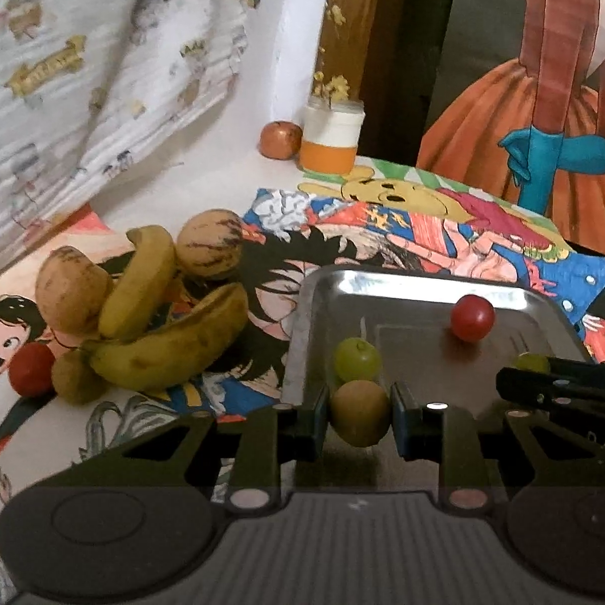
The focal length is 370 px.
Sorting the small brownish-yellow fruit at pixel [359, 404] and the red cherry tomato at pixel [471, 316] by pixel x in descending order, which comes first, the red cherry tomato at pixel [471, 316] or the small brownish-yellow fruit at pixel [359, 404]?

the red cherry tomato

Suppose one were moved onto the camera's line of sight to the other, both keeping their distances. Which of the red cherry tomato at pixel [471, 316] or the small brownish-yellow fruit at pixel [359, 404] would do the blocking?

the small brownish-yellow fruit

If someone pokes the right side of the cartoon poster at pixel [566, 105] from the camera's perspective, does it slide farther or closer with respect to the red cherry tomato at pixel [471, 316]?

closer

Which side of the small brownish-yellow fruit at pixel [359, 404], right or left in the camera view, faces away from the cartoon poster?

left

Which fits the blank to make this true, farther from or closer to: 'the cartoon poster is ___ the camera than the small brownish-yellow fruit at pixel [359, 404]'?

farther from

